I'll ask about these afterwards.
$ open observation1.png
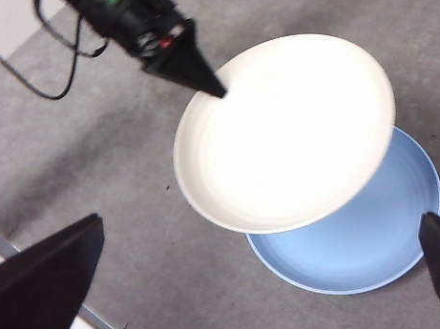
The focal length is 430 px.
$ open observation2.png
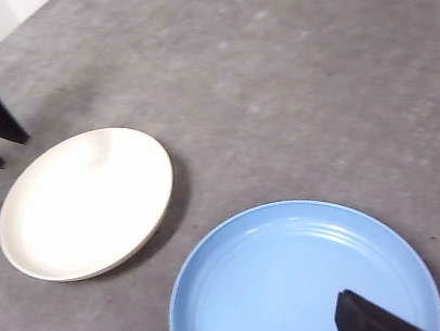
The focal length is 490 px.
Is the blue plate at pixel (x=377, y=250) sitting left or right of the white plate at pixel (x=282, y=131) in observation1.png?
right
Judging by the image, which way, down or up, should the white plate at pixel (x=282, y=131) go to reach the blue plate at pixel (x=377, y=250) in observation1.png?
down
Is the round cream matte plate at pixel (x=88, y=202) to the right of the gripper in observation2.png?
no
